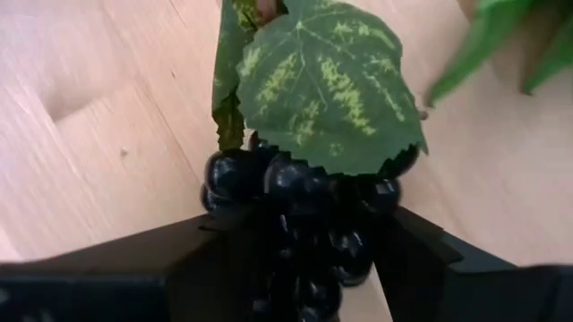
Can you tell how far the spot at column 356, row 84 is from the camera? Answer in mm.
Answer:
Approximately 70mm.
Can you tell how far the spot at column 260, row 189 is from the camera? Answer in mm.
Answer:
Approximately 94mm.
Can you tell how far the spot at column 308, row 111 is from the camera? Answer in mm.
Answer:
Approximately 73mm.
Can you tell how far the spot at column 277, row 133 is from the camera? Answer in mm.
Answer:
Approximately 77mm.
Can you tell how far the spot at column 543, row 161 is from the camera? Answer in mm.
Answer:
Approximately 129mm.
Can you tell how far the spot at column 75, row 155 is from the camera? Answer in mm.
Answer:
Approximately 134mm.
